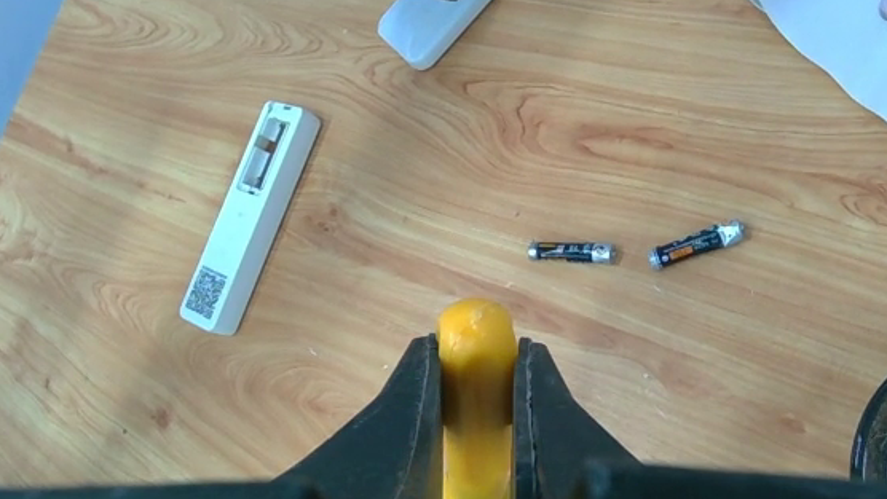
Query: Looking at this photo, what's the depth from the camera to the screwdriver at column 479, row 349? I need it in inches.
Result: 5.0 inches.
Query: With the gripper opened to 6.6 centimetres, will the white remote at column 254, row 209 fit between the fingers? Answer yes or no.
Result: Yes.
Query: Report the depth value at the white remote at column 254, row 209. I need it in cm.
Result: 42.0 centimetres.
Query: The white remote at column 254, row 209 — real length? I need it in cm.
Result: 14.8 centimetres.
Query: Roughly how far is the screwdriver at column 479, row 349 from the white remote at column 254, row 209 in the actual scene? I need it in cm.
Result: 32.8 centimetres.
